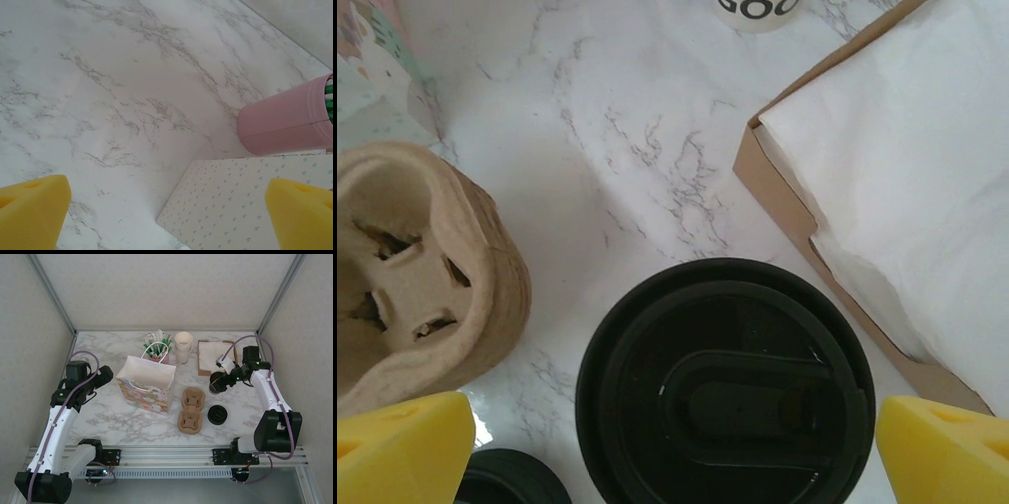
Question: left or right of the jaws: the round black plastic lid at (725, 383)
Answer: Right, that's it.

Question: How far in front of the tool tip does the round black plastic lid at (725, 383) sit along the approach axis, ignoring sideways offset?
Answer: Around 0.023 m to go.

